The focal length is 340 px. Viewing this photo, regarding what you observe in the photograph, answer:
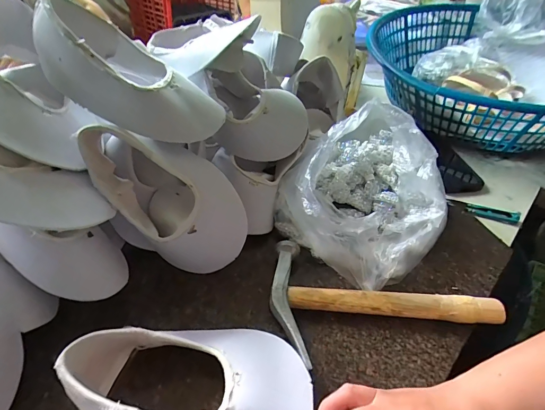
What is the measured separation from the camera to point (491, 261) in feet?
1.363

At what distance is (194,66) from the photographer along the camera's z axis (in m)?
0.396

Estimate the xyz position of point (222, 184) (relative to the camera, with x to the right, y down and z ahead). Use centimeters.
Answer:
(-5.4, -2.3, 37.0)

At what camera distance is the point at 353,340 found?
0.336m

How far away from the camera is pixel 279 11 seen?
94.0 cm

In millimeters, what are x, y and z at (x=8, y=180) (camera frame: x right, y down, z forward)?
(-209, -20, 266)

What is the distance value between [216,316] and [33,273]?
170 millimetres

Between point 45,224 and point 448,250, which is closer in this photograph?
point 45,224

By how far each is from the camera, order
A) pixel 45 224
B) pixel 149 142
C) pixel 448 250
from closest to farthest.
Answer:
pixel 45 224
pixel 149 142
pixel 448 250

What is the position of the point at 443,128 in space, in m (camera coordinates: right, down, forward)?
(0.320, -0.143, 0.630)

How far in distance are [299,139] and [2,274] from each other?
1.142ft

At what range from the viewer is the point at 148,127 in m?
0.331

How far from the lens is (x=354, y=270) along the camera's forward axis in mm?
372

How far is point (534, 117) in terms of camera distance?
1.703 feet

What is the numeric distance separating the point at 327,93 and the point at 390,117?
0.572 feet

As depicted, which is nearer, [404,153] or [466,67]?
[404,153]

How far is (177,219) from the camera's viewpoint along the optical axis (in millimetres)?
352

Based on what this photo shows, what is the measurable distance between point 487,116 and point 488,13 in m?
0.409

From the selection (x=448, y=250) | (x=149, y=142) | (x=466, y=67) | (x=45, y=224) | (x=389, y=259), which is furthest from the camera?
(x=466, y=67)

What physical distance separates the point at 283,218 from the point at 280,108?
0.143 metres

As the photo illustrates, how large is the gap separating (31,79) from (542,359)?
554 millimetres

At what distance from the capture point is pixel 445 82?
73.7 cm

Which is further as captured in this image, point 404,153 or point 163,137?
point 404,153
